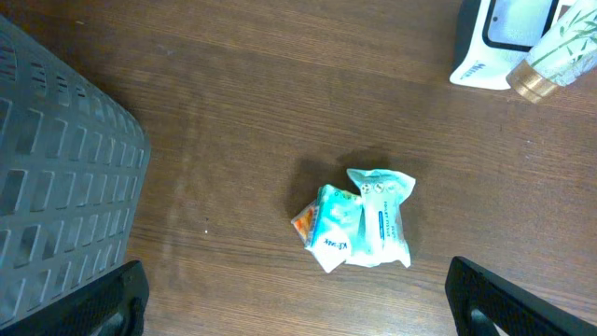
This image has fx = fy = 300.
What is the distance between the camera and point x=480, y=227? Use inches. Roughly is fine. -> 16
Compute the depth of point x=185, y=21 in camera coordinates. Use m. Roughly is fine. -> 0.40
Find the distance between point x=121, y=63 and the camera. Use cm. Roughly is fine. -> 40
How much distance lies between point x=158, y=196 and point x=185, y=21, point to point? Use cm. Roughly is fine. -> 24
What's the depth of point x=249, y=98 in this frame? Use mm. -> 399
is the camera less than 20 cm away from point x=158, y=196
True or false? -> false
